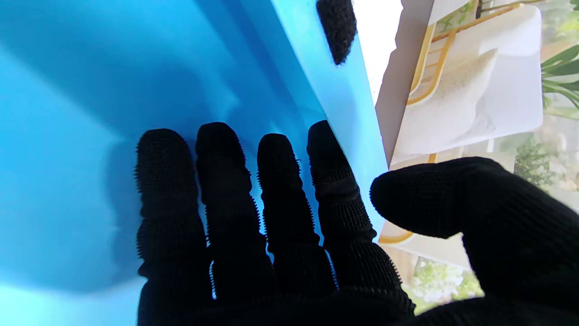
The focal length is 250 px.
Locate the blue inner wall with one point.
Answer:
(90,90)

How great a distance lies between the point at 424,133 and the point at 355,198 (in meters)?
0.408

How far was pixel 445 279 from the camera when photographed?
338mm

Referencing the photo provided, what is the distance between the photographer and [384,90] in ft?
1.176

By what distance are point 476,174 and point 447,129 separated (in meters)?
0.429

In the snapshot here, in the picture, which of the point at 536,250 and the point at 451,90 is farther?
the point at 451,90

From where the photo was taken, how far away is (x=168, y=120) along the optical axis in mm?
98

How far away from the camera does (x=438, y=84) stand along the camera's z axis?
1.592 feet

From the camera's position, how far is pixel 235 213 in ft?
0.283

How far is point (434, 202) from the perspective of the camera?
69 mm

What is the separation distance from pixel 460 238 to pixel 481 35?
0.409 meters

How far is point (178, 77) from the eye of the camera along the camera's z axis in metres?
0.096

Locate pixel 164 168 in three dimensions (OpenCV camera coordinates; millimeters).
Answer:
(-44, 3, 83)

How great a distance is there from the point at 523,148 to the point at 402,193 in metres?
0.413

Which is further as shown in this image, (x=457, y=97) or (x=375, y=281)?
(x=457, y=97)

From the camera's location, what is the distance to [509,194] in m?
0.057

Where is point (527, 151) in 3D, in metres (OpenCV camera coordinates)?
(0.335, -0.013, 0.353)

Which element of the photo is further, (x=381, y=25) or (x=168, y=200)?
(x=381, y=25)
